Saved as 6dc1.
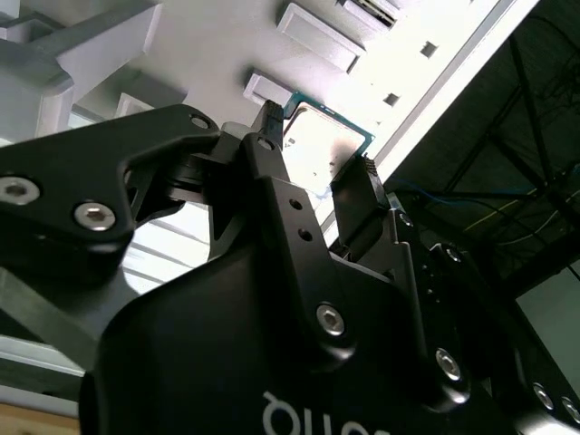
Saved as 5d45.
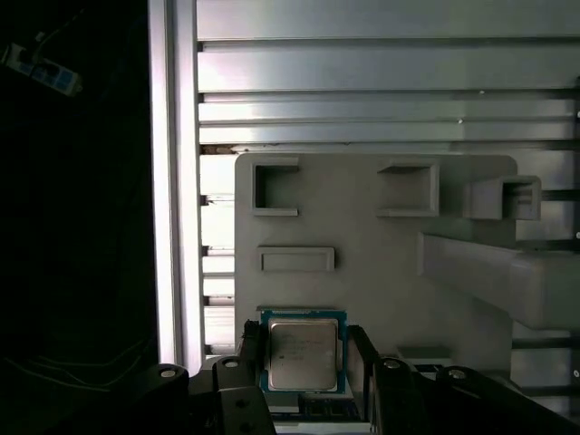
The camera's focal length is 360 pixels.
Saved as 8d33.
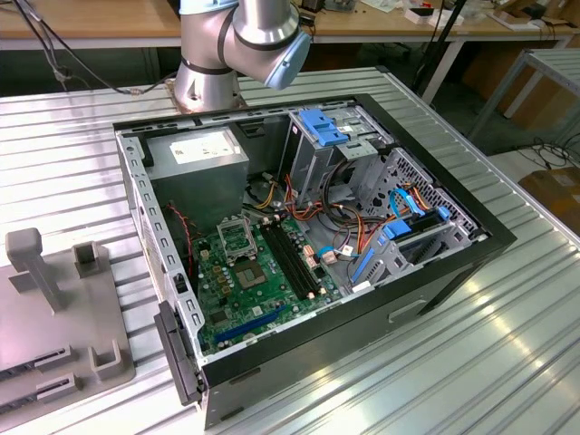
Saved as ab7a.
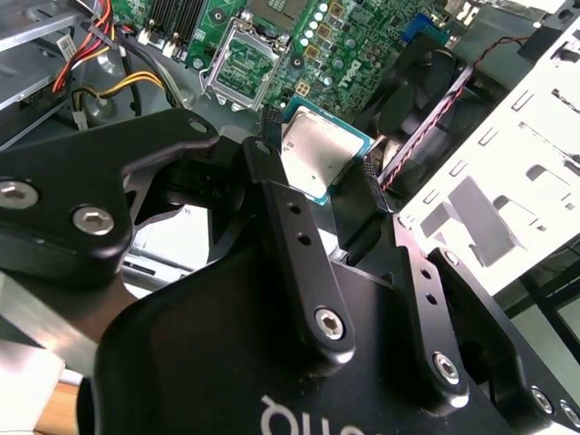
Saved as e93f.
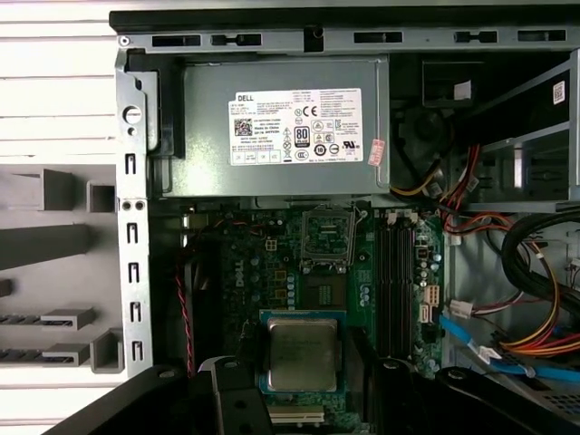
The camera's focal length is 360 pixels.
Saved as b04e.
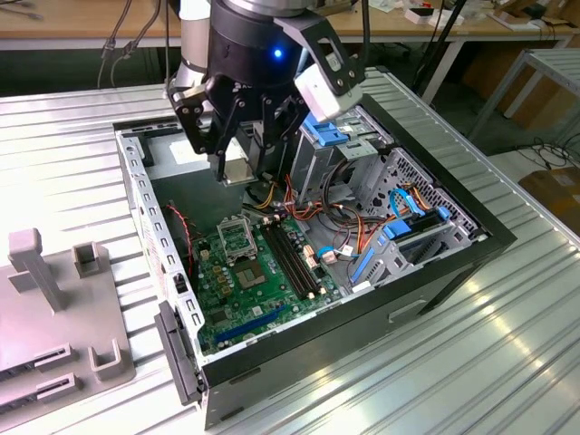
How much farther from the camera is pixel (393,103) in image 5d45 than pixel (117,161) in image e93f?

8.3 centimetres

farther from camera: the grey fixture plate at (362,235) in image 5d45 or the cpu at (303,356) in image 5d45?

the grey fixture plate

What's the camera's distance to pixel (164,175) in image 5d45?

28.1 centimetres

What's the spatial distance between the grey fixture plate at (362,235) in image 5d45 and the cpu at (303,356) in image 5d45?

14.0 centimetres

